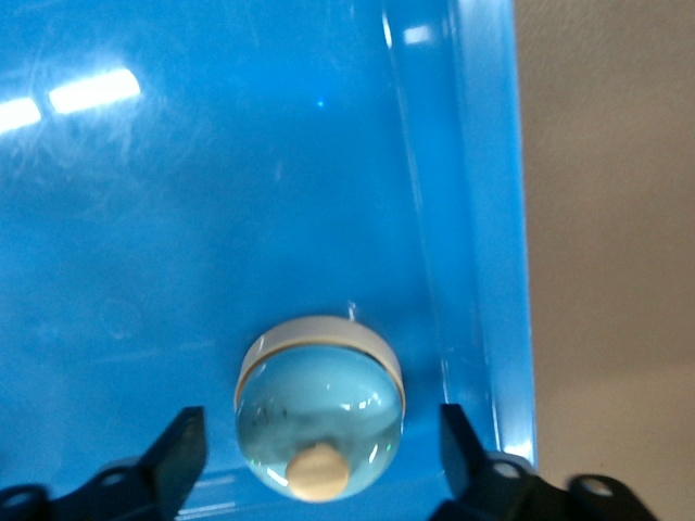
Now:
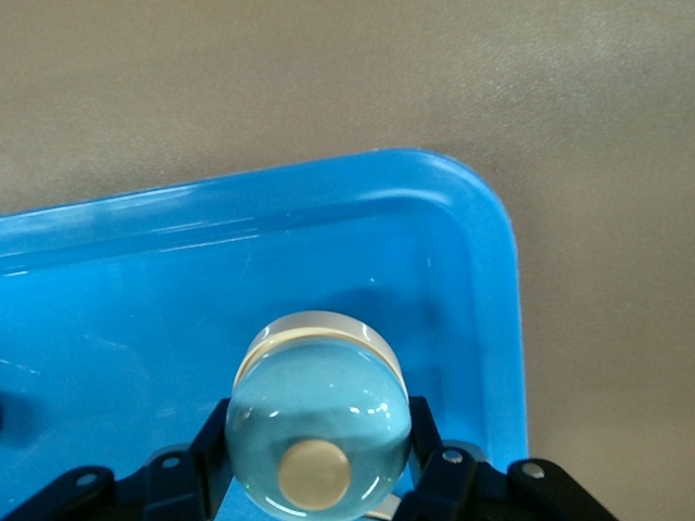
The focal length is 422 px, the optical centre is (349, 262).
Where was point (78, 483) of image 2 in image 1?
on the gripper
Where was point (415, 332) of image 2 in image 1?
[364, 82]
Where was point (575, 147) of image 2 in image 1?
out of view
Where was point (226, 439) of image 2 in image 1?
on the gripper
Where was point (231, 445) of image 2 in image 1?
on the gripper
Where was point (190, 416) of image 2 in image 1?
[81, 240]
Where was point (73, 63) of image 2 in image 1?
out of view
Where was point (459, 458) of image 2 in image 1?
on the gripper
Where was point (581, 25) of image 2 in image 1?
out of view
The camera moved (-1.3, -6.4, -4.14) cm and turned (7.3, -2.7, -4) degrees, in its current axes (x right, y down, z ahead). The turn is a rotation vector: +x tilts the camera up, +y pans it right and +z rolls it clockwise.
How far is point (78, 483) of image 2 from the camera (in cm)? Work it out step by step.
In image 1: it moves with the camera, so can't triangulate
Depth ≈ 10.1 cm
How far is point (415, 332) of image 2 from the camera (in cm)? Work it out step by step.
In image 1: (364, 82)
Lens distortion: small
With the camera's turn undone = (364, 82) rotated by (-7.3, 2.7, 4) degrees = (393, 144)
Disparity in y = 144 − 332 = -188 px
Pixels from centre = 144 − 262 = -118 px
Depth = (focal length × move down − pixels from centre × move ahead) ÷ disparity = (422 × (-6.4) − (-118) × (-4.14)) ÷ (-188) = (-2700.8 − 488.52) ÷ (-188) = -3189.32 ÷ (-188) = 17.0 cm
